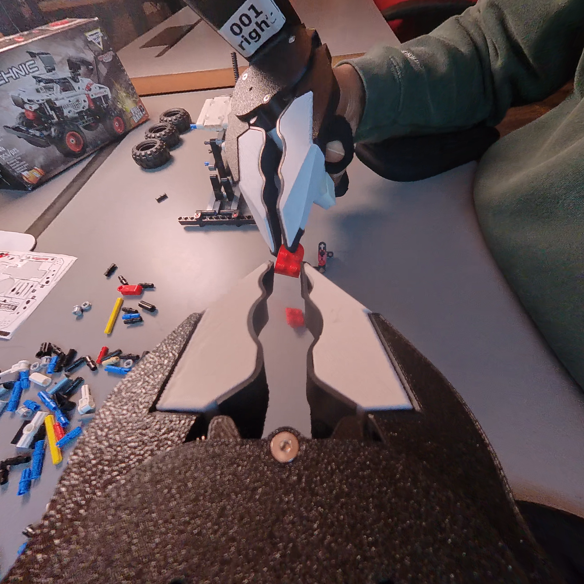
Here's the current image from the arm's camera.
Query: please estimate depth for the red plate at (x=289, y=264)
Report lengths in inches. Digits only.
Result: 6.0
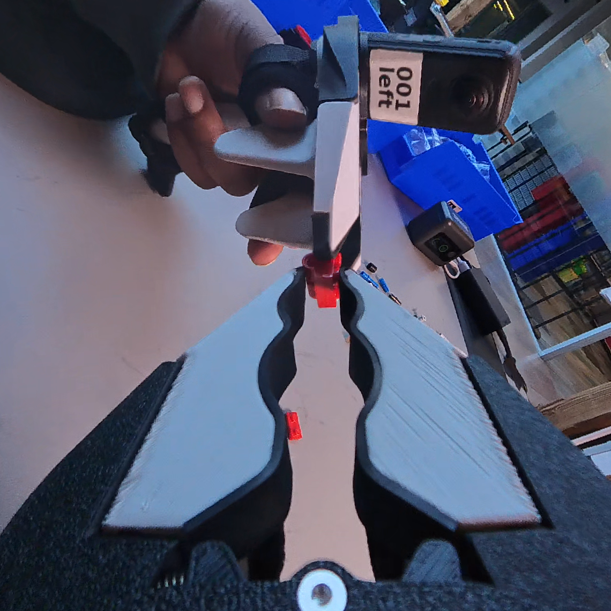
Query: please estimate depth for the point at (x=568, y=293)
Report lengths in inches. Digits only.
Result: 184.3
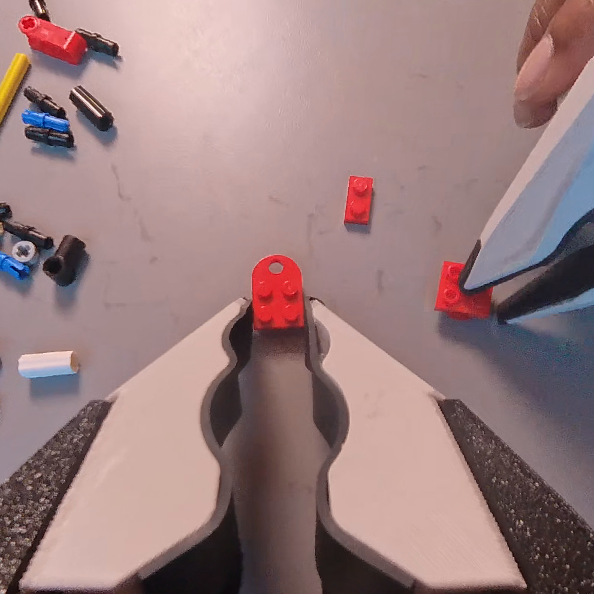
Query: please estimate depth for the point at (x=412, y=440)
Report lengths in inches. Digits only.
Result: 3.3
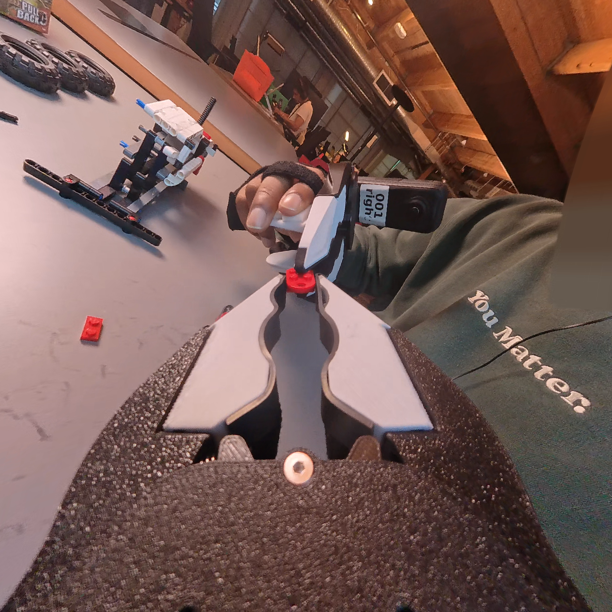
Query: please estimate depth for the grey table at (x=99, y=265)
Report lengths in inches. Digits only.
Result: 7.6
